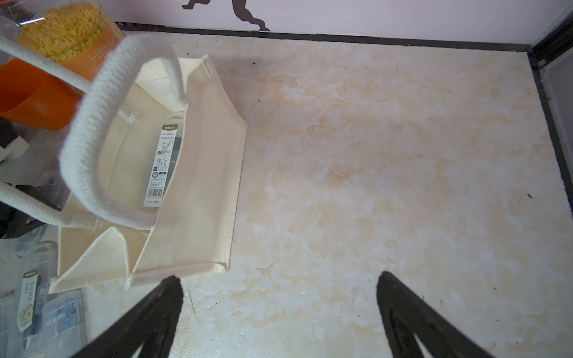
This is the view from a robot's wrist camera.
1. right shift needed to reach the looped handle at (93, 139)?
No.
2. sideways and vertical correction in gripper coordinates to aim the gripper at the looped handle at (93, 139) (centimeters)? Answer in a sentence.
The alignment correction needed for the looped handle at (93, 139) in the end effector's frame is 8.3 cm to the left and 6.1 cm up.
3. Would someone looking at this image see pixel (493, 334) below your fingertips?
Yes.
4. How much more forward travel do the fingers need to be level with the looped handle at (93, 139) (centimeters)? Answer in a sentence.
Only counting the approach direction, the looped handle at (93, 139) is forward of the fingertip plane by 2.2 cm.
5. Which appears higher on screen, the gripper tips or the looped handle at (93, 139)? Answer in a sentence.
The looped handle at (93, 139) is higher in the image.
